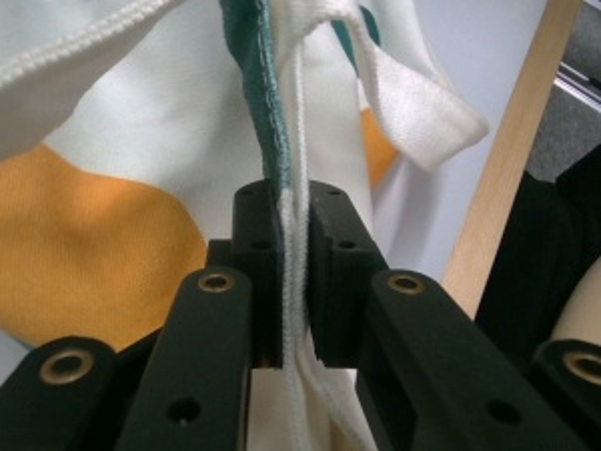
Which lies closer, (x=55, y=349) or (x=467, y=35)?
(x=55, y=349)

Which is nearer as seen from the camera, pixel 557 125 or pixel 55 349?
pixel 55 349

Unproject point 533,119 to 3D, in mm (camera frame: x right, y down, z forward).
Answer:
(145, -67, 288)

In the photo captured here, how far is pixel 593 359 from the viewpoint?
0.07 metres

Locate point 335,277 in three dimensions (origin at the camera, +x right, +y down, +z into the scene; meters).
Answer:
(0.006, 0.010, 0.082)

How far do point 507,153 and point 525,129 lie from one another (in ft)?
0.09

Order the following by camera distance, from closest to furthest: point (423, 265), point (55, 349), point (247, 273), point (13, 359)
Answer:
1. point (55, 349)
2. point (247, 273)
3. point (13, 359)
4. point (423, 265)

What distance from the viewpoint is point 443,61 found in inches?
10.33

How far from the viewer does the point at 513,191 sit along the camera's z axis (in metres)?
0.26

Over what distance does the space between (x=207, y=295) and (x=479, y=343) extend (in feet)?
0.14

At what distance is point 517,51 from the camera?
0.28 m

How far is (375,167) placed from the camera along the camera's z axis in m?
0.21

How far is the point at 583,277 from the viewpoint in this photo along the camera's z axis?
1.076ft

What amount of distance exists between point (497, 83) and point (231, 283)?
0.827ft

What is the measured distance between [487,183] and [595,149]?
300mm

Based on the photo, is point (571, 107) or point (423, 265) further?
point (571, 107)

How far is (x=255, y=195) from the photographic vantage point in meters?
0.10

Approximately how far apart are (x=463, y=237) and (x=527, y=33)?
15.3cm

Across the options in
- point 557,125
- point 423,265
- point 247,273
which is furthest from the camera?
point 557,125

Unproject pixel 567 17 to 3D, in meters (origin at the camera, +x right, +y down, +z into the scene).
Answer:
(0.190, -0.149, 0.330)

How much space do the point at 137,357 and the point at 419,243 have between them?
17.6 centimetres

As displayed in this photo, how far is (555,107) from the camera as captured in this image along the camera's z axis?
1183 millimetres

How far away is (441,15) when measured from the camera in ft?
0.91
